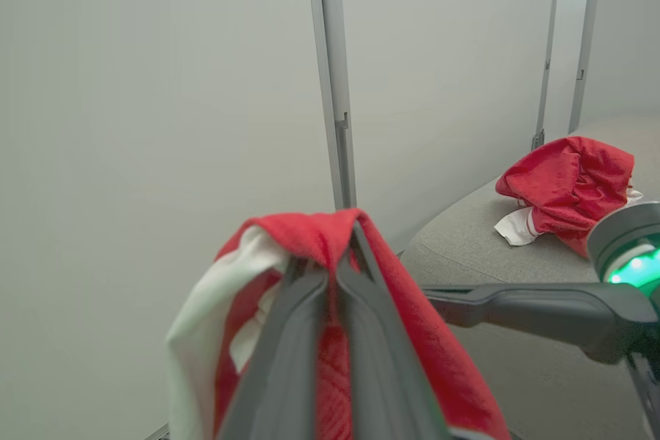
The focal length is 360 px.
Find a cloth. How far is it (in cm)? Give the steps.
Location: (566, 179)
Opposite edges: (561, 239), (577, 136)
Size in pixels = √((577 − 561)² + (239 − 136)²) = 104 px
Real size ≈ 13.6 cm
Distance from the camera = focal length × real size / size in pixels = 360 × 13.6 / 104 = 47.1 cm
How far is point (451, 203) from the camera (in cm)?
114.2
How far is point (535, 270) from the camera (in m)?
0.453
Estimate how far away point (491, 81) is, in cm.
113.4
